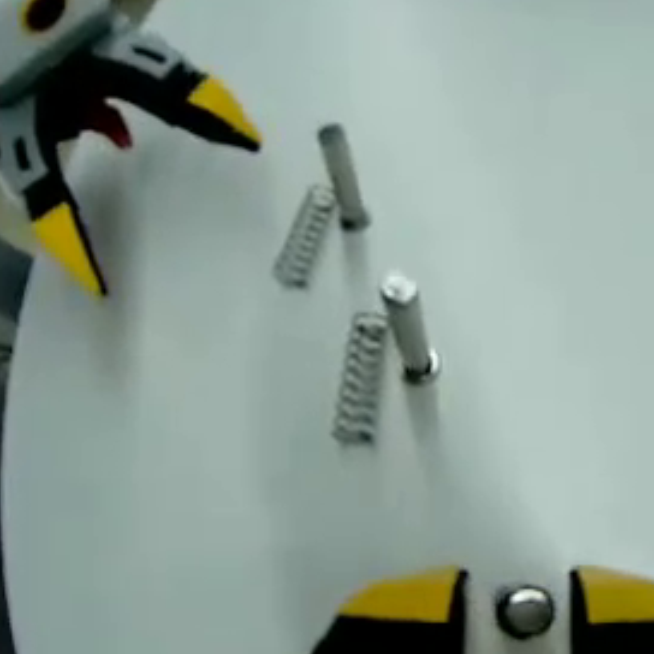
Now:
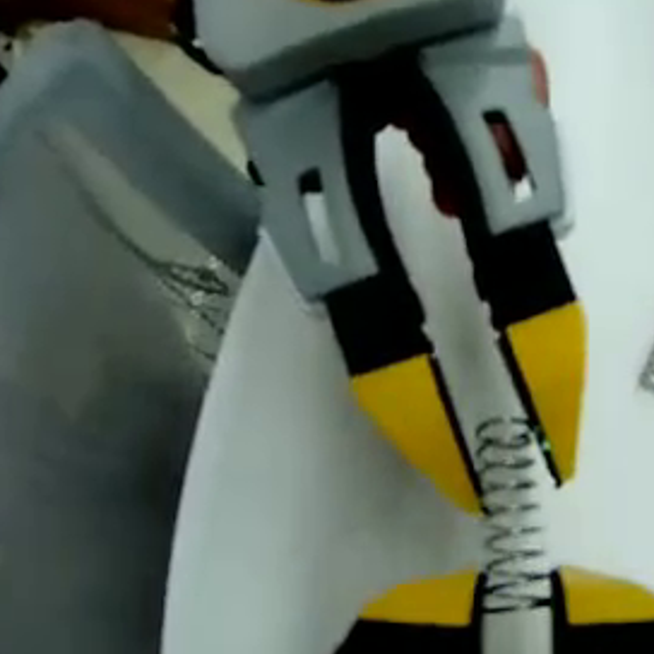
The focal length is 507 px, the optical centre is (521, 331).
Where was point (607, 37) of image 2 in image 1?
[286, 22]
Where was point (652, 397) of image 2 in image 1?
[297, 291]
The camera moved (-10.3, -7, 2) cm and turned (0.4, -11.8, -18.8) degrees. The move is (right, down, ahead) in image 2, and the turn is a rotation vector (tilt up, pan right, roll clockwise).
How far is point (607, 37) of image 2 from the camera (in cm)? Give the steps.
Match in image 1: (286, 22)
Lens distortion: too large to triangulate
Estimated depth ≈ 35.2 cm
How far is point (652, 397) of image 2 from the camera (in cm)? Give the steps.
Match in image 1: (297, 291)
Lens distortion: too large to triangulate
Estimated depth ≈ 21.2 cm
